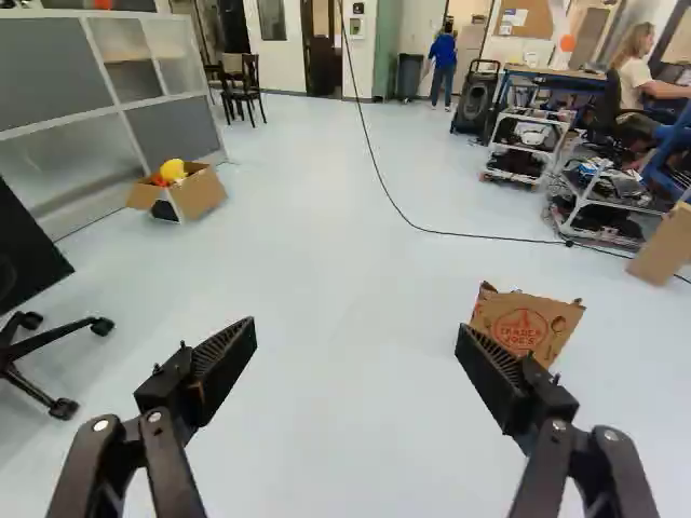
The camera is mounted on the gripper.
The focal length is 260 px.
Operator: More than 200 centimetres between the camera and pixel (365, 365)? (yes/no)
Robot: no
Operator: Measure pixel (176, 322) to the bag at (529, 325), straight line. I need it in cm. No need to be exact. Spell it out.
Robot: one hundred fifty-three centimetres
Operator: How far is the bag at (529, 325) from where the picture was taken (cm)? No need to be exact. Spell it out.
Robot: ninety-nine centimetres
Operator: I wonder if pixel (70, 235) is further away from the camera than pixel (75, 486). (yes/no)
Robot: yes
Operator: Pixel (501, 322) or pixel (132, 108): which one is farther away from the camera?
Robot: pixel (132, 108)
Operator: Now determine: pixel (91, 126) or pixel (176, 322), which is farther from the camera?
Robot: pixel (91, 126)
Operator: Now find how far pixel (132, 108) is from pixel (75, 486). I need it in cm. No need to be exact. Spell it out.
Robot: two hundred fifty-nine centimetres
